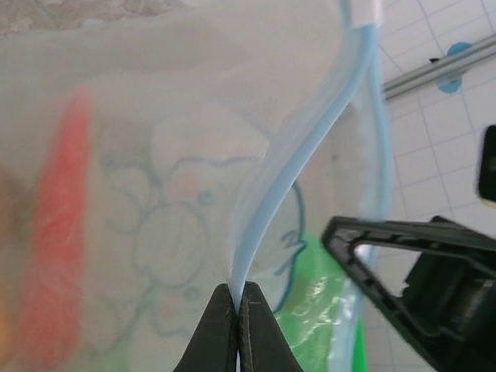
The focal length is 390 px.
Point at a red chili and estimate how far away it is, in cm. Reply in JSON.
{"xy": [54, 237], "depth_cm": 35.9}
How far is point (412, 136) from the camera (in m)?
0.866
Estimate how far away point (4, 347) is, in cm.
30.0
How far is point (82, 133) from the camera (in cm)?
42.8
